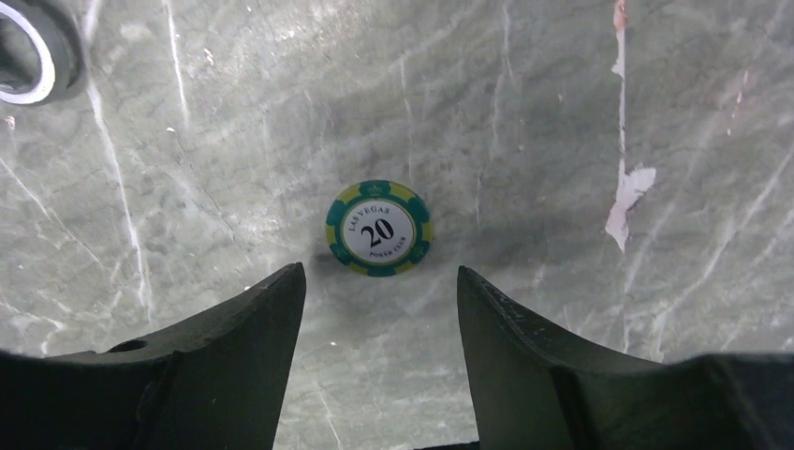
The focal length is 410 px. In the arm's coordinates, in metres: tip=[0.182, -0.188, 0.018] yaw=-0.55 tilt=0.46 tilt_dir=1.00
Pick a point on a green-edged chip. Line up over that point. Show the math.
Green-edged chip: pixel (378, 225)
Spot straight below the gripper: (380, 259)
Offset right in the image ~ 0.000 m
Offset up in the image ~ 0.015 m
Image right, in the arm's axes = (cos(yaw), sin(yaw)) = (cos(-0.55), sin(-0.55)) = (0.853, -0.523)
Image up, in the arm's axes = (-sin(yaw), cos(yaw)) = (0.523, 0.853)
Move = offset right * image right + offset up * image up = 0.000 * (0.853, -0.523) + 0.015 * (0.523, 0.853) = (0.008, 0.013) m
Goal = tip + move = (0.182, -0.188) + (0.008, 0.013) = (0.190, -0.175) m
Distance to move = sqrt(0.008**2 + 0.013**2) = 0.015 m
Lined up before the move (within 0.02 m)? 0.015 < 0.02, so yes
